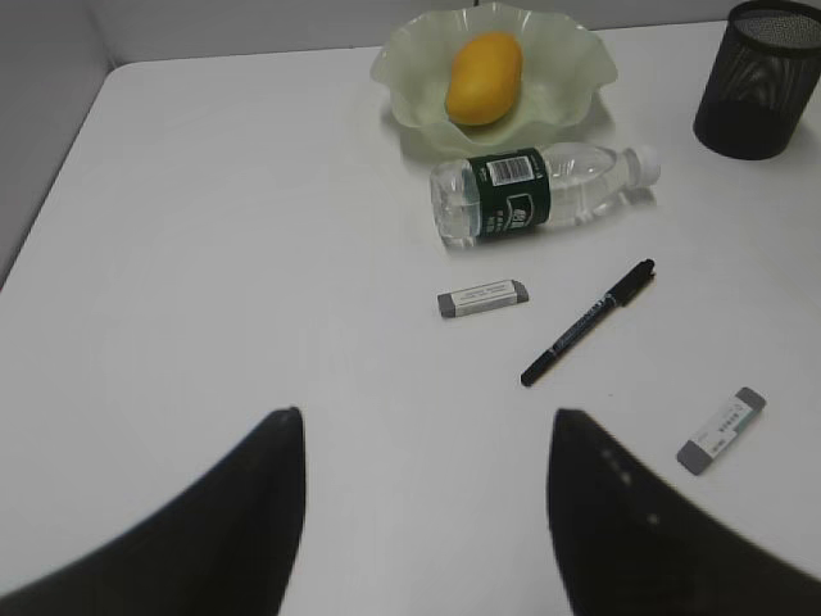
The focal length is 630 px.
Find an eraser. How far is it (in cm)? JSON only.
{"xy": [481, 298], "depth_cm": 44.1}
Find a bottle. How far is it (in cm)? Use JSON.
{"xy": [539, 193], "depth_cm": 45.8}
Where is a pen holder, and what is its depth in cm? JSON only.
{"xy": [760, 80], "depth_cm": 49.1}
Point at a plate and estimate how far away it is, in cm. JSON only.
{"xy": [412, 85], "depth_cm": 60.5}
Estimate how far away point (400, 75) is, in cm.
59.0
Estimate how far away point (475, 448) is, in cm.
37.8
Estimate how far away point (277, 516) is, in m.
0.100
